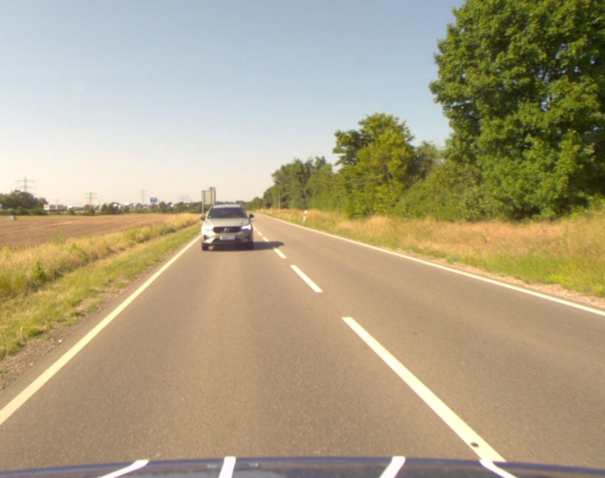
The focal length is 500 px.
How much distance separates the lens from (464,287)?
1011cm

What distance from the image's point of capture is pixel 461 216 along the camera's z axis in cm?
2027

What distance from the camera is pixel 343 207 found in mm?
45387

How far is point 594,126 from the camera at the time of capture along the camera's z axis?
1493cm

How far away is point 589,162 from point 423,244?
531 cm

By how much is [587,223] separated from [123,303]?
12028 mm

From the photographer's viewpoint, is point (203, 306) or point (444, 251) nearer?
point (203, 306)

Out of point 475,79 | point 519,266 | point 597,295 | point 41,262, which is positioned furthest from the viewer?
point 475,79

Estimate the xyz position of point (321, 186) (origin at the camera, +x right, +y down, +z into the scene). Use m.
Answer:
(1.55, -6.13, 57.54)

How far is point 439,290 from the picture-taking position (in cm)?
970

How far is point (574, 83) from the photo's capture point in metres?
15.6

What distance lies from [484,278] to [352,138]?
86.6 ft

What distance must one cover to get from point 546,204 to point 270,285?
9.33 meters

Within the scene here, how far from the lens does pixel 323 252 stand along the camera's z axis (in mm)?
17097

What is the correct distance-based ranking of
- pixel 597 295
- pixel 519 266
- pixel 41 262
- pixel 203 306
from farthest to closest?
pixel 41 262
pixel 519 266
pixel 597 295
pixel 203 306

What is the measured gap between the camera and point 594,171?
15.5 metres

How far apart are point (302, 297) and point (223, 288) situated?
1952 millimetres

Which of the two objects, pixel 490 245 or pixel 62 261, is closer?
pixel 62 261

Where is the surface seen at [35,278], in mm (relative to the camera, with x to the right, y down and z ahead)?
(-6077, 907, 10542)

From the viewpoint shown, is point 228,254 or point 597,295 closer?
point 597,295

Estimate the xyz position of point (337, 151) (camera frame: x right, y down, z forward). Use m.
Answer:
(2.23, -6.58, 37.44)

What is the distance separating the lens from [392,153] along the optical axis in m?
30.1

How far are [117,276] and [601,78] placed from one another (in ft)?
48.6
